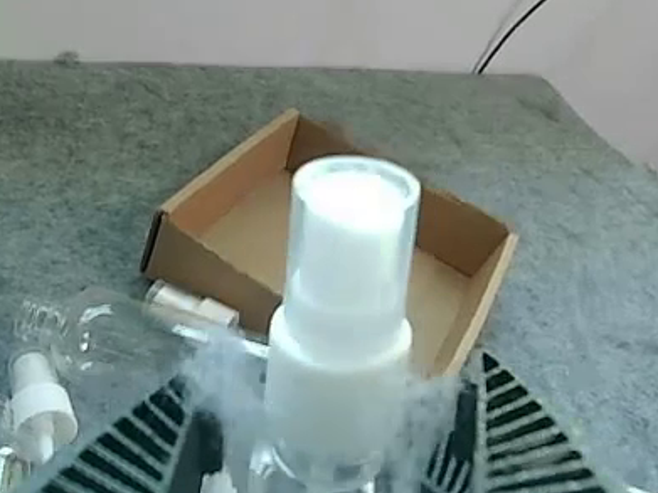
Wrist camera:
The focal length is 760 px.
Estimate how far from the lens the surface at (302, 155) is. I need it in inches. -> 18.8 inches
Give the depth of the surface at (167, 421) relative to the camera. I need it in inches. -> 4.3 inches
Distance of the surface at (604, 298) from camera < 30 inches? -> yes
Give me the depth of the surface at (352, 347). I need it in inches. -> 4.2 inches
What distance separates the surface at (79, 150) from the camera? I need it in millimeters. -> 427 millimeters
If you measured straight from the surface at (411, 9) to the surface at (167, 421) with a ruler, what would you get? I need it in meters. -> 0.566 meters
